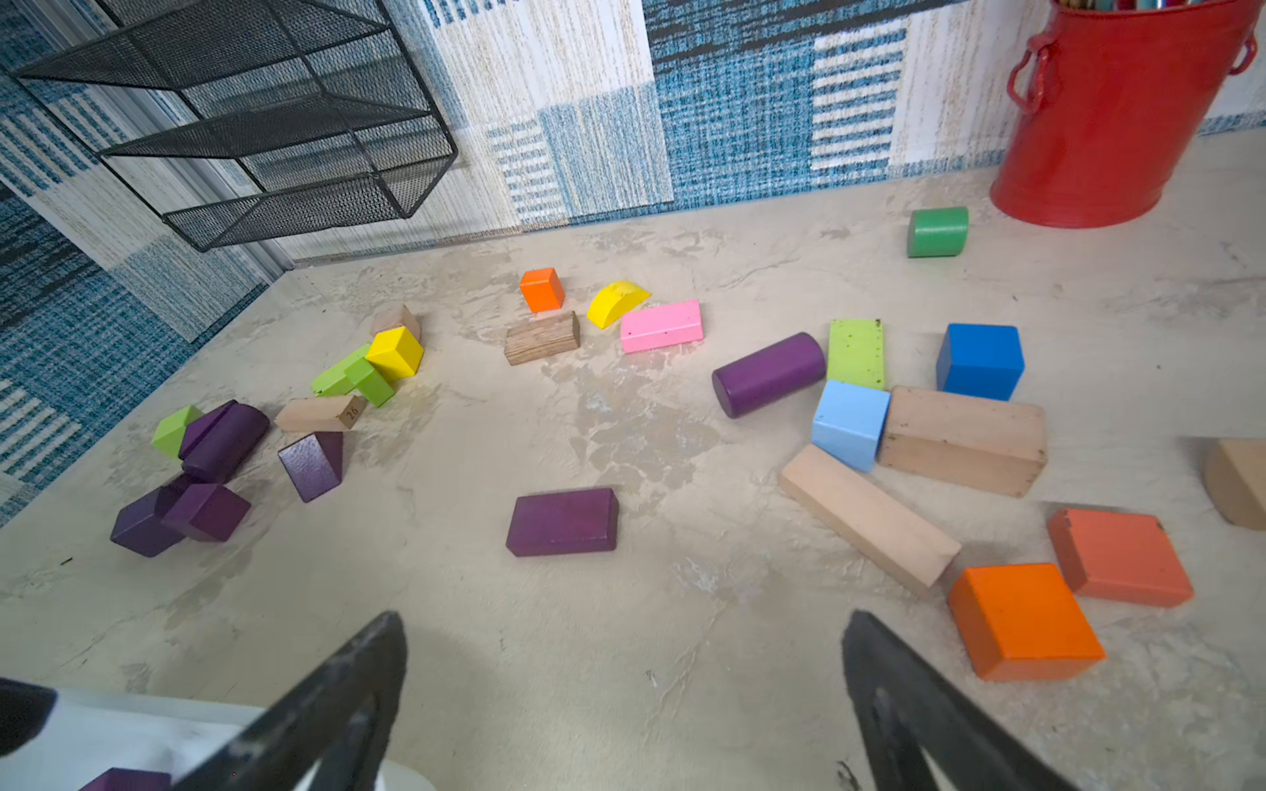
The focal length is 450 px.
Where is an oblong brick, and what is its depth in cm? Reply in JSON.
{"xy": [562, 523], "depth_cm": 24.4}
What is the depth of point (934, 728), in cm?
7.0
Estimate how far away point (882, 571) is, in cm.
20.2
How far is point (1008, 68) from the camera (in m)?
0.361
